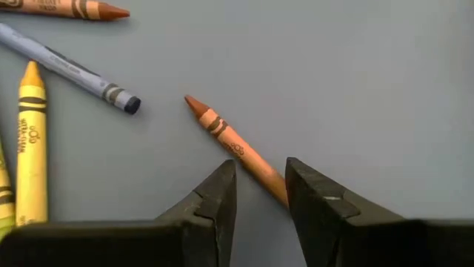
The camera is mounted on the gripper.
the orange-brown crayon at (233, 144) left-right relation to gripper	left
lateral and vertical fingertip move to the blue-grey crayon at (70, 67)	left by 83 mm and up by 46 mm
in-plane offset from the gripper axis to the yellow crayon at (32, 142)	left by 88 mm and up by 21 mm
